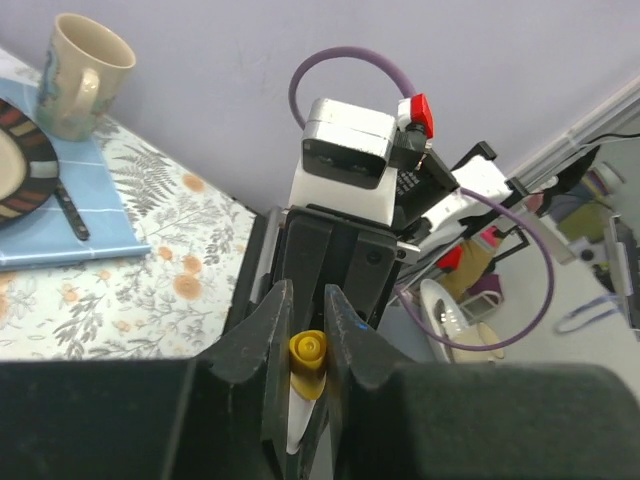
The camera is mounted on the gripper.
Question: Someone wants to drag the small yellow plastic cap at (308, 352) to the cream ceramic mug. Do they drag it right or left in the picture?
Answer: Left.

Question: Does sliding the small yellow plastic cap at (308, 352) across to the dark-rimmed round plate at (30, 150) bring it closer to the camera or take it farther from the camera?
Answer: Farther.

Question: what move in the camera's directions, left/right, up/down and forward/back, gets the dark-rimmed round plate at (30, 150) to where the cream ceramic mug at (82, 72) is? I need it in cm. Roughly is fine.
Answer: Right: 6 centimeters, up: 9 centimeters, back: 0 centimeters.

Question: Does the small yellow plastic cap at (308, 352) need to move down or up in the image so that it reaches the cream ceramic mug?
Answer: Up.

